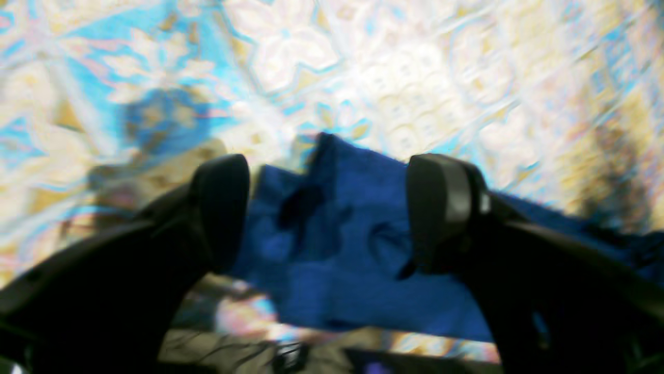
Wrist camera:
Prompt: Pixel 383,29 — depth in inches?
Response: 9.5 inches

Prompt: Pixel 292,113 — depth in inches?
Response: 8.4 inches

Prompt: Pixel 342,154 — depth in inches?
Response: 8.9 inches

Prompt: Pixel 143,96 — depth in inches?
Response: 7.1 inches

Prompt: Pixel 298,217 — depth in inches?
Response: 8.4 inches

